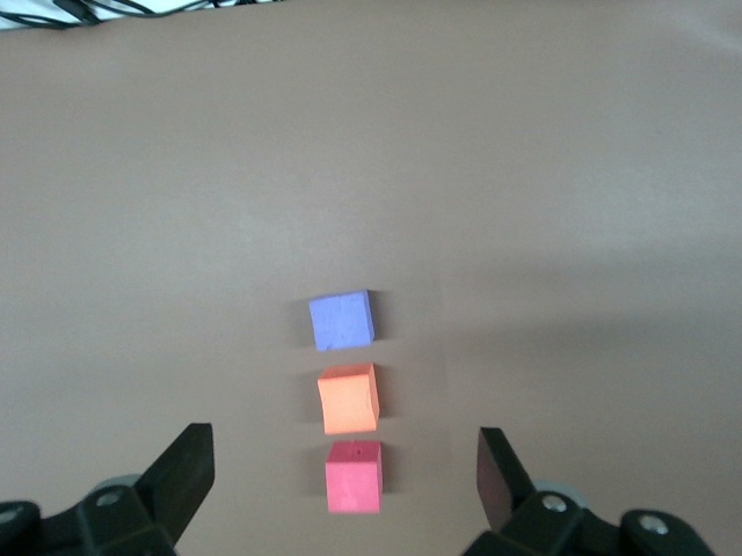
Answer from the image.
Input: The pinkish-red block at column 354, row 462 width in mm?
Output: around 64 millimeters
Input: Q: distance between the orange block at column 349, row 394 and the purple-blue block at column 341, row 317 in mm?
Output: around 87 millimeters
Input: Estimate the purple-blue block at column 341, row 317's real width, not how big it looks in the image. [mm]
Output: around 64 millimeters
